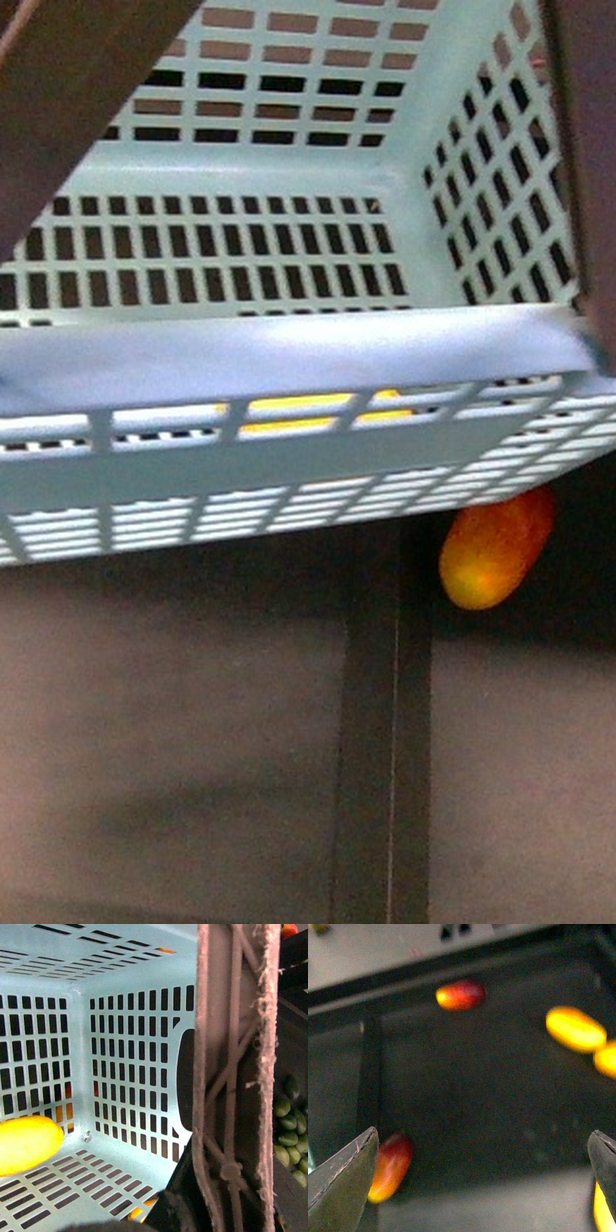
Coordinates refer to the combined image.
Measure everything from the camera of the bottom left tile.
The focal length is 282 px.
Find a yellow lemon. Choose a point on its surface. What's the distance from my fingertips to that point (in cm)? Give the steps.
Where the fingertips would meet: pixel (217, 1125), depth ≈ 10.2 cm
Yellow lemon: pixel (16, 1145), depth ≈ 27.4 cm
Ahead = object depth - fingertip depth = 27.4 - 10.2 = 17.2 cm
Right of the fingertips ≈ -18.2 cm
Down from the fingertips ≈ 5.7 cm
Straight-line distance = √(ahead² + right² + down²) = √(17.2² + (-18.2)² + 5.7²) = 25.7 cm
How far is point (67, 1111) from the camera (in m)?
0.354
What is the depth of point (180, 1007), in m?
0.281
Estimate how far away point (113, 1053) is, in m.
0.340
